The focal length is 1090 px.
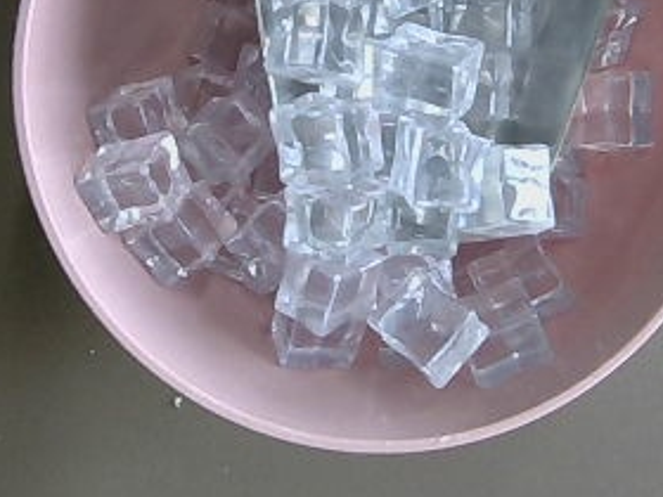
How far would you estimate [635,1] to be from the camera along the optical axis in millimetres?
330

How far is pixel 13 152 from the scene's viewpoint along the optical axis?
0.370 m

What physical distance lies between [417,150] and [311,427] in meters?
0.080

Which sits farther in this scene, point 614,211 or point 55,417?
point 55,417

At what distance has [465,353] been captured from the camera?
0.997 feet

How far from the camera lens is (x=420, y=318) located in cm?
30.0

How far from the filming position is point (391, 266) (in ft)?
1.011

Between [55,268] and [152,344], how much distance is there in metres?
0.094

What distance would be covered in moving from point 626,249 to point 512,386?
0.056 meters

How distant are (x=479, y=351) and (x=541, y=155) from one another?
0.198 ft

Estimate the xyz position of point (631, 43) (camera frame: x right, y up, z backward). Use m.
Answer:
(0.094, 0.064, -0.339)

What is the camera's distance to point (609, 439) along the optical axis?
408 millimetres

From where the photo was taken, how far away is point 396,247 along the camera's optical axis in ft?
1.017

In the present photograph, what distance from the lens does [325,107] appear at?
292mm

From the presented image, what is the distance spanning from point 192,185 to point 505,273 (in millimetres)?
99

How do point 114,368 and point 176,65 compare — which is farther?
point 114,368

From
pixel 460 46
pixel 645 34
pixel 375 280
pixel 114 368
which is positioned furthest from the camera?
pixel 114 368

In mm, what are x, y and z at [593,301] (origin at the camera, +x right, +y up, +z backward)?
(78, -16, -328)

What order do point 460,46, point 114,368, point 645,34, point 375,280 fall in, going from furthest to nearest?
point 114,368
point 645,34
point 375,280
point 460,46

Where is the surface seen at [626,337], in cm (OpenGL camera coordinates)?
(8.1, -2.4, -30.5)

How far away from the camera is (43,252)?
37.6 cm

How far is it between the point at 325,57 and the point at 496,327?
93 mm
